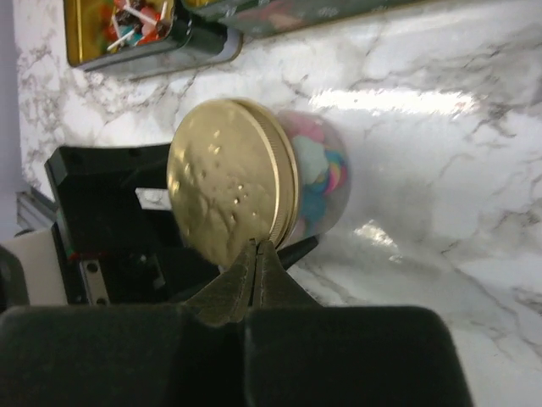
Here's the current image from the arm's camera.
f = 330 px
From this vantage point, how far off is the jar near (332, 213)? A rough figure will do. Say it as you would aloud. Nineteen centimetres
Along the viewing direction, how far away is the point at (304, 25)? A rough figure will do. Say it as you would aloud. Nineteen centimetres
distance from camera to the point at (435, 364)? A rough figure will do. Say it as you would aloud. Three centimetres
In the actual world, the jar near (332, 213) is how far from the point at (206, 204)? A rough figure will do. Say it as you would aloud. Seven centimetres
